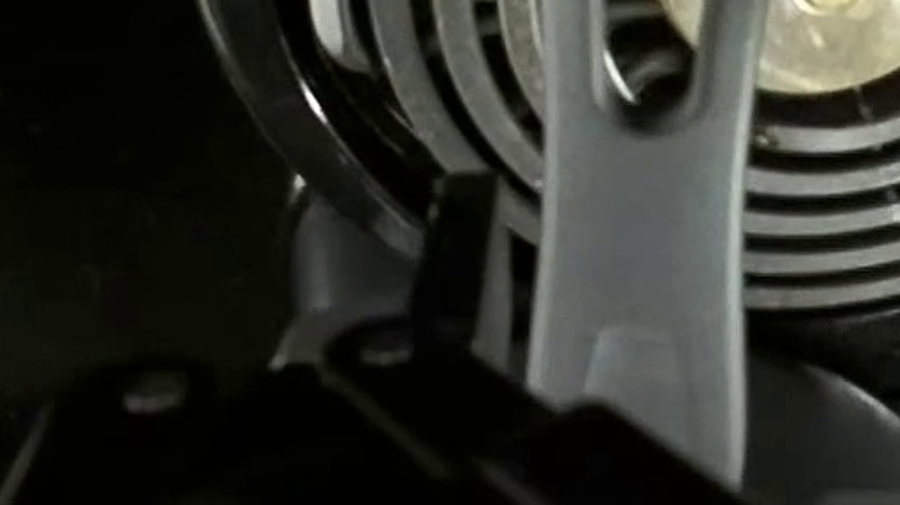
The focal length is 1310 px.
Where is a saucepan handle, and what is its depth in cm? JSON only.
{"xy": [643, 218], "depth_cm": 17.7}
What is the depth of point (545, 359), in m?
0.201
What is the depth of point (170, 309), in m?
0.307
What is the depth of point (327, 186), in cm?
28.4
